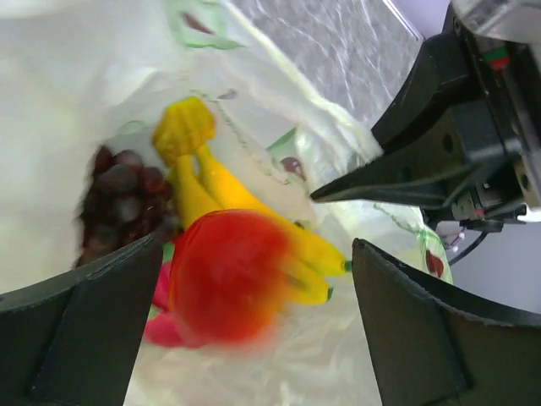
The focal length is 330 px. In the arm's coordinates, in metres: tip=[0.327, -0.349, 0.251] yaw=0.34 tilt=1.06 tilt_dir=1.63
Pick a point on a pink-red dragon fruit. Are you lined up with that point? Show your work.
Pink-red dragon fruit: pixel (165, 326)
Spot straight below the gripper: (169, 242)
Error right in the picture ~ -0.014 m
Error up in the picture ~ -0.066 m
Picture right, in the arm's axes = (cos(yaw), sin(yaw)) = (cos(0.34), sin(0.34)) = (0.943, 0.333)
Picture up, in the arm's axes = (-sin(yaw), cos(yaw)) = (-0.333, 0.943)
Move = error right * picture right + error up * picture up = -0.014 * (0.943, 0.333) + (-0.066) * (-0.333, 0.943) = (0.009, -0.067) m
Goal = tip + move = (0.327, -0.349) + (0.009, -0.067) = (0.336, -0.416) m
Length of the move = sqrt(0.009**2 + (-0.067)**2) = 0.068 m
Lined up (within 0.02 m)? 0.068 >= 0.02, so no
